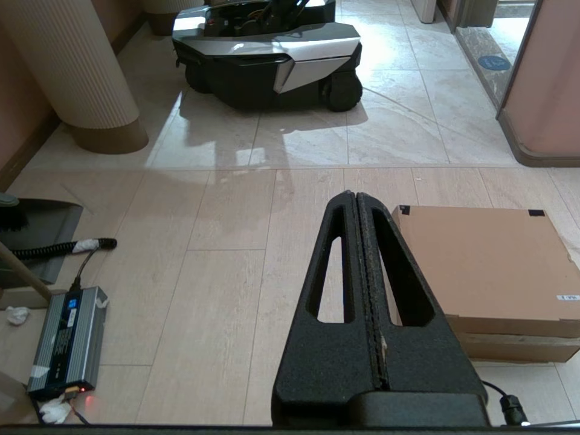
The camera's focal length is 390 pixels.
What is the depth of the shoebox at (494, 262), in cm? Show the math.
True span: about 36.1 cm
Edges: (462, 207), (552, 361)
Span in the image = sqrt((552 - 462)^2 + (361 - 207)^2) = 178 px
Depth = focal length * true span / span in the image = 390 * 36.1 / 178 = 79.1 cm
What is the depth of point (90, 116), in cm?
120.4
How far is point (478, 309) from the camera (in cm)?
72.0
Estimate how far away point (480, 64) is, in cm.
157.0
